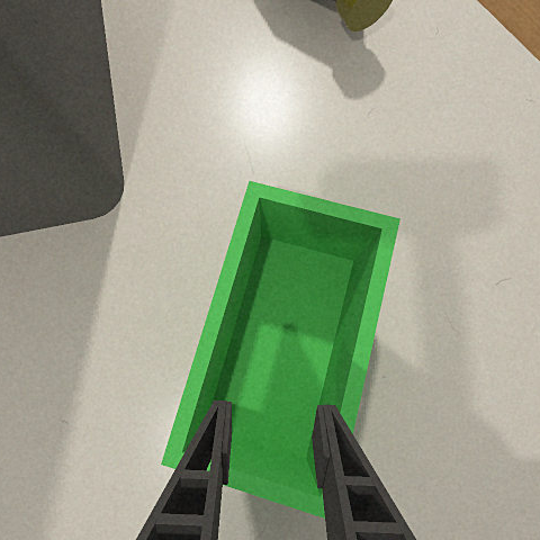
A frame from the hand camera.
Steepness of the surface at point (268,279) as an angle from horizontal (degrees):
0
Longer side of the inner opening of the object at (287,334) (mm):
105
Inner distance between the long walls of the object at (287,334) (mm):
53
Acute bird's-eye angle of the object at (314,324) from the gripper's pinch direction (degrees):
76
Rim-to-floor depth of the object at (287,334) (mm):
56
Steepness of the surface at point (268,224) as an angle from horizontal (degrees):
90
